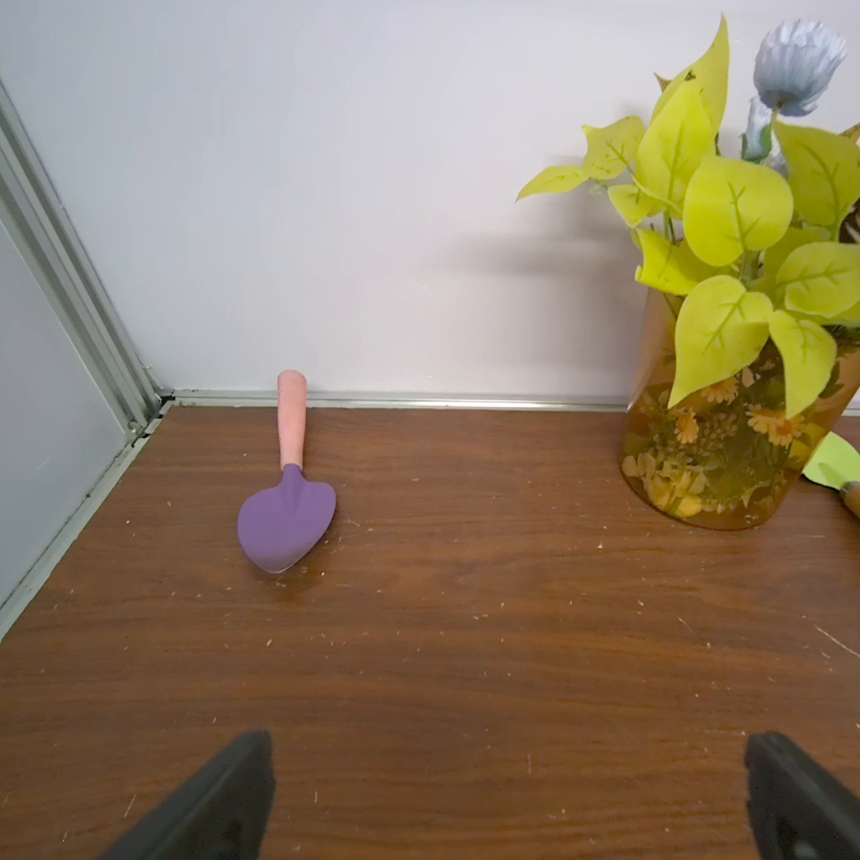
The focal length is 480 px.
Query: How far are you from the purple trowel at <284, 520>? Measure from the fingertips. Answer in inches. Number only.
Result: 12.8
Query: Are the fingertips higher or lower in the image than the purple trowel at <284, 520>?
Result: lower
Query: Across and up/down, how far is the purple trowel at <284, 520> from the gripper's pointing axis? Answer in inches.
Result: left by 6.6 and down by 4.6
